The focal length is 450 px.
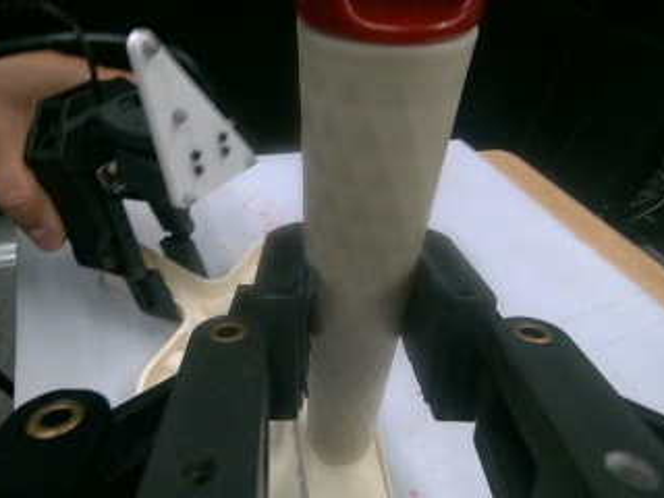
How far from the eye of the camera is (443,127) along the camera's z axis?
7.0cm

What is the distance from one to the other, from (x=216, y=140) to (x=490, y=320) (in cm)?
16.1

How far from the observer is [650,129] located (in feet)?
4.258

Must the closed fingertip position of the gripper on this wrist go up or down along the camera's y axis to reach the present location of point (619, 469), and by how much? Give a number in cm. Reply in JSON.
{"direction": "down", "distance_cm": 1.7}

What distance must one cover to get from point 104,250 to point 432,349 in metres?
0.199

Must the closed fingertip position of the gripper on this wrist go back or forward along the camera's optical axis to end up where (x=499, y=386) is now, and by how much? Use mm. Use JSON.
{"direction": "back", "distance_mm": 41}

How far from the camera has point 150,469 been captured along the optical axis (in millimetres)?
46

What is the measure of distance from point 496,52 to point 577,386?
1.488 m

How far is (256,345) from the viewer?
0.067 metres

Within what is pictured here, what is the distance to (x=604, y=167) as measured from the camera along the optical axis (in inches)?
55.01

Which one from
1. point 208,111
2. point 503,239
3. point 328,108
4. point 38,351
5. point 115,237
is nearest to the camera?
point 328,108

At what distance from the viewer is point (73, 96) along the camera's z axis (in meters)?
0.201

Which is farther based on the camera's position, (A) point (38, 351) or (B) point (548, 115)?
(B) point (548, 115)

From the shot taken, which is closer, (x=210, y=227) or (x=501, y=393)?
(x=501, y=393)

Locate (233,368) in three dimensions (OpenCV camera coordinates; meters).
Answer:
(-0.014, 0.017, 0.062)

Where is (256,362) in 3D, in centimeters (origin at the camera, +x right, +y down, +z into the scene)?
(-1.1, 1.6, 6.4)

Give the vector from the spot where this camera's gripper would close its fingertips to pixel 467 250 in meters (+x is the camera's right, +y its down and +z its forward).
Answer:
(0.118, -0.006, 0.301)

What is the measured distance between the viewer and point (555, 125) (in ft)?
4.418

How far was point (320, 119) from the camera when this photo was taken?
0.223ft

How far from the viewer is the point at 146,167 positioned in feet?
0.652

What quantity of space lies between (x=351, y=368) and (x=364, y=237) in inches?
1.44

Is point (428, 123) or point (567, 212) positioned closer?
point (428, 123)

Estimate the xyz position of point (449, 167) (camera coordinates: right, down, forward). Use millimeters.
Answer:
(135, -95, 526)

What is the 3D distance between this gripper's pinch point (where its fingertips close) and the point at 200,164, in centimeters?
11.4

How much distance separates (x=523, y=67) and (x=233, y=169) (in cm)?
133.8

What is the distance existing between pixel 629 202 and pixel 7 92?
6.182 ft

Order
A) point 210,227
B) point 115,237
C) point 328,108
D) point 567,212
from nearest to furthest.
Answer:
point 328,108
point 115,237
point 210,227
point 567,212
